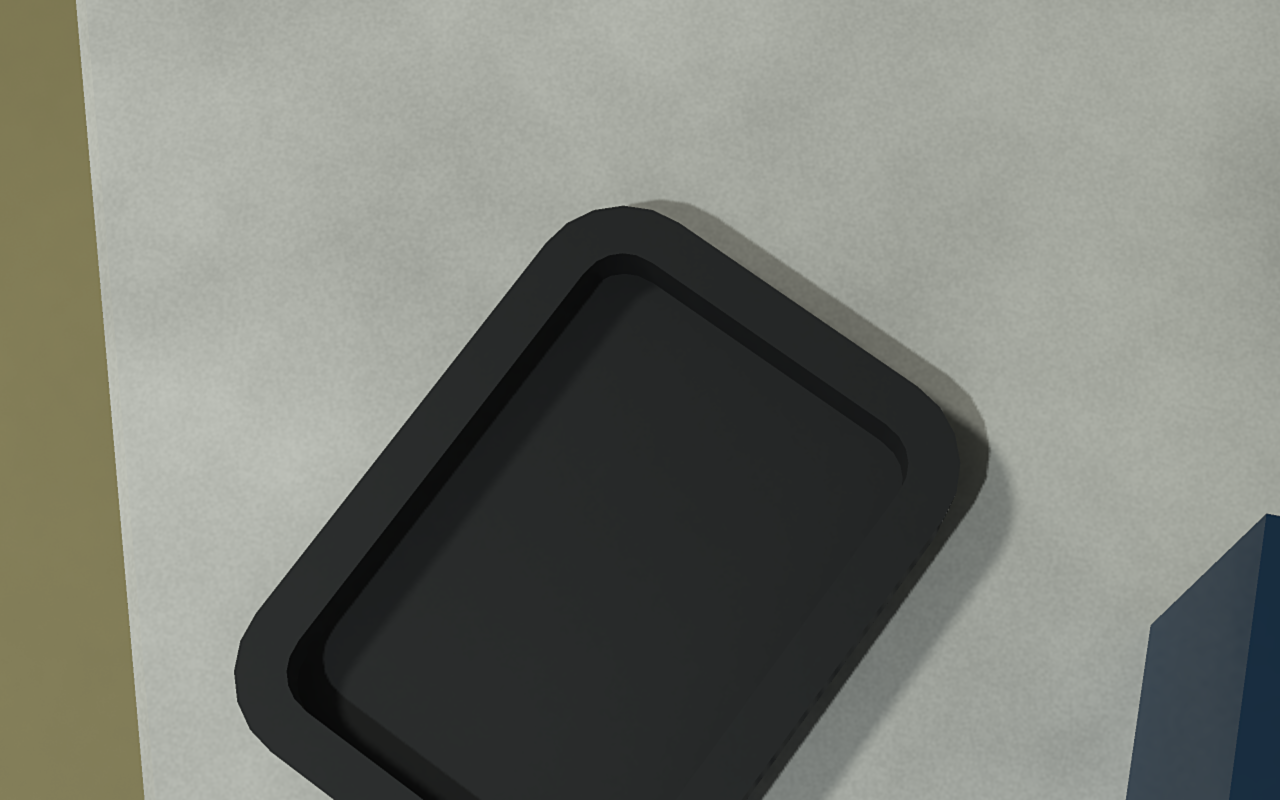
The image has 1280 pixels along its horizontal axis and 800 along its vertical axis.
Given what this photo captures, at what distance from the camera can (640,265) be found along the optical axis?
36.6cm

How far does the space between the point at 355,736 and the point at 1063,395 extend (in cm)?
11.8

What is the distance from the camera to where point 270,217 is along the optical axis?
1.241 ft

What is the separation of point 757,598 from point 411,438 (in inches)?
2.20

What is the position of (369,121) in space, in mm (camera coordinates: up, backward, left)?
(44, -382, 43)

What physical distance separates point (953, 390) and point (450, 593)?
8.2cm

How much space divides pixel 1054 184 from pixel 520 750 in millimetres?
120

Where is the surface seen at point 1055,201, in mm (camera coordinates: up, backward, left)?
(31, -376, -64)

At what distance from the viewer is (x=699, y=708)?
0.354 metres

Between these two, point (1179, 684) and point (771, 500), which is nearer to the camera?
point (1179, 684)

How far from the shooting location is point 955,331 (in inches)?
14.61

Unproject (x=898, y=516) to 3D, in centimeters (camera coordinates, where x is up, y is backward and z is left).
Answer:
(-1.7, -35.1, -3.7)

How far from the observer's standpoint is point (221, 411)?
1.214 ft

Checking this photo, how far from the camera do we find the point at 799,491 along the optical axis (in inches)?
14.24

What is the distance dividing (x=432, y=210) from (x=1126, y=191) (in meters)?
0.108

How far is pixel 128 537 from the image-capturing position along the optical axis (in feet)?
1.201

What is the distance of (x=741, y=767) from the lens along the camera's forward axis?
1.120 ft

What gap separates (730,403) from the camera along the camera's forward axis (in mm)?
366

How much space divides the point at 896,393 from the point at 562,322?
5.2 cm

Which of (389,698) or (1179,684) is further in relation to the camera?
(389,698)
